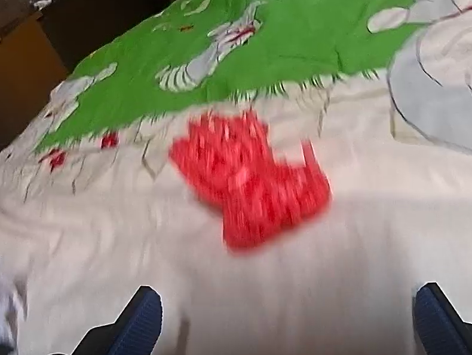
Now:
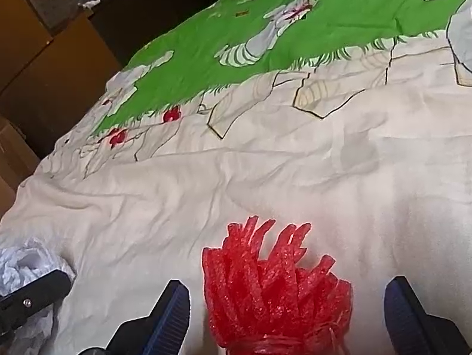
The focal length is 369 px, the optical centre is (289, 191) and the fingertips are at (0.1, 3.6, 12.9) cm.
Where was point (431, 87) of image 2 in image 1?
[364, 138]
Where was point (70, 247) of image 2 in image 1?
[13, 276]
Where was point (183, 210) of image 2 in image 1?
[116, 254]
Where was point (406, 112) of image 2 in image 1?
[335, 167]
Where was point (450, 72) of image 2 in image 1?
[386, 120]
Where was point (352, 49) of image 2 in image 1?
[290, 85]
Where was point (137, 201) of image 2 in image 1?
[73, 237]
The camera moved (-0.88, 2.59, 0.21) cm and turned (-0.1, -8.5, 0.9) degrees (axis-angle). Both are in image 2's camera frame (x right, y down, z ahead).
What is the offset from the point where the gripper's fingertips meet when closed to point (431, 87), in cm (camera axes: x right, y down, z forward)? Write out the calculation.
In image 1: (364, 138)
Lens distortion: too large to triangulate
Depth by eye ~ 17.8 cm
Right of the camera ~ 7.5 cm
Down from the camera ~ -5.5 cm
From the fingertips = (right, down, depth) - fingertips = (7.5, -5.5, 17.8) - (0.1, 3.6, 12.9) = (7.4, -9.1, 4.9) cm
Between the fingers? no
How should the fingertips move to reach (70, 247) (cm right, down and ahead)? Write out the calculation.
In image 1: (13, 276)
Lens distortion: too large to triangulate
Depth by eye ~ 24.5 cm
Right of the camera ~ -16.8 cm
Down from the camera ~ 4.3 cm
From the fingertips = (right, down, depth) - fingertips = (-16.8, 4.3, 24.5) - (0.1, 3.6, 12.9) = (-16.9, 0.7, 11.6) cm
Between the fingers? no
